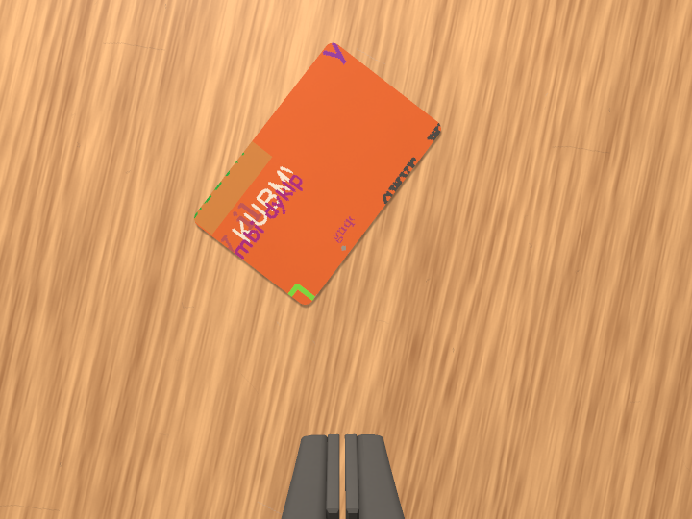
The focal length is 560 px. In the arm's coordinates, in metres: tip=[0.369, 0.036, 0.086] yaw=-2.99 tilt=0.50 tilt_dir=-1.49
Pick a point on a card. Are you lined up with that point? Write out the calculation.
Card: at (317, 173)
Spot straight below the gripper: (330, 357)
Offset right in the picture ≈ -0.005 m
Offset up in the picture ≈ 0.068 m
Picture right, in the arm's axes = (cos(yaw), sin(yaw)) = (cos(-2.99), sin(-2.99)) = (-0.989, -0.151)
Picture up, in the arm's axes = (-sin(yaw), cos(yaw)) = (0.151, -0.989)
Move = offset right × picture right + offset up × picture up = -0.005 × (-0.989, -0.151) + 0.068 × (0.151, -0.989) = (0.015, -0.066) m
New position = tip + move = (0.369, 0.036) + (0.015, -0.066) = (0.384, -0.030) m
Length of the move = √(0.015² + (-0.066)²) = 0.068 m
Lined up (within 0.02 m)? 0.068 ≥ 0.02, so no
